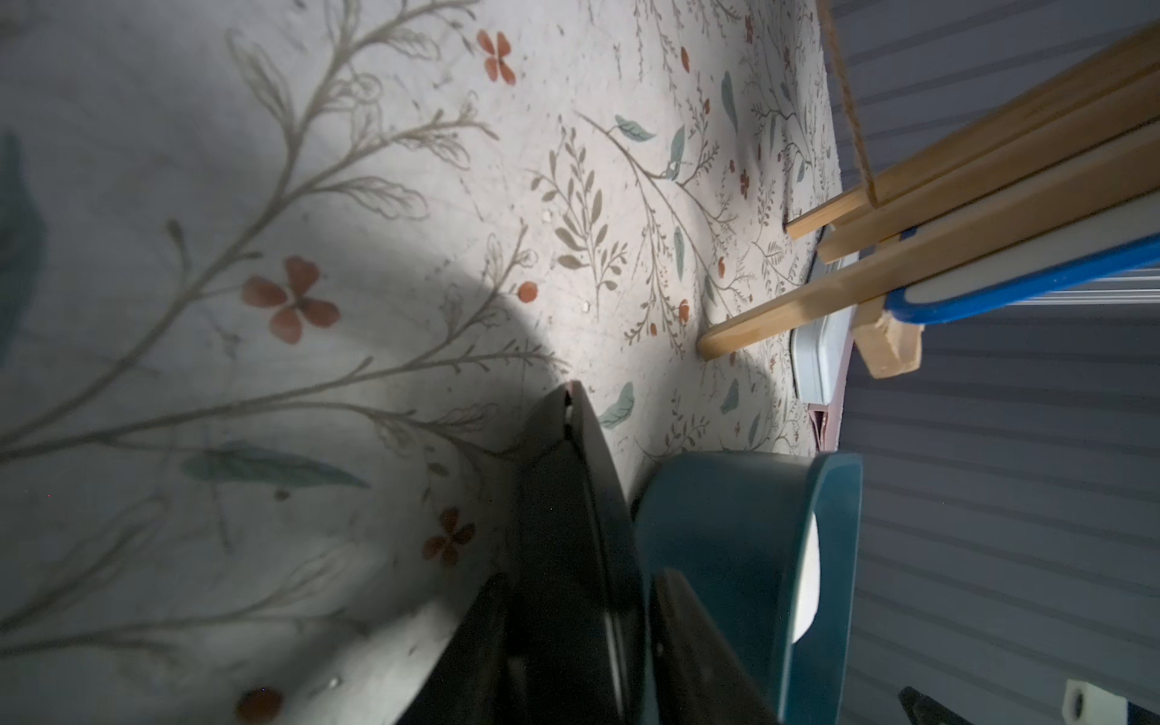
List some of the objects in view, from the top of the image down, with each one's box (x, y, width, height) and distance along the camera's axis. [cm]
1. white plastic container: [790, 253, 69, 152], 35.9 cm
2. teal plastic bin: [635, 452, 227, 273], 13.7 cm

